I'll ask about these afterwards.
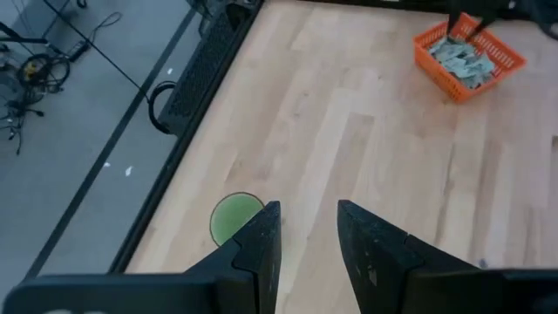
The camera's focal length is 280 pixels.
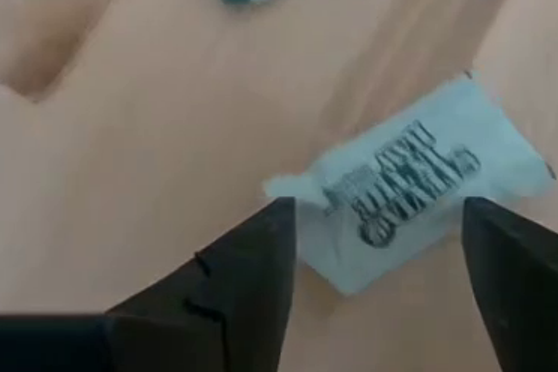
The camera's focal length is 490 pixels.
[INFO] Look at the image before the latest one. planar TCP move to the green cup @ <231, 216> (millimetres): left by 88, then down by 174
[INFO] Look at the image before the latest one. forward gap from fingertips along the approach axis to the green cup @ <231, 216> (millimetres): 280
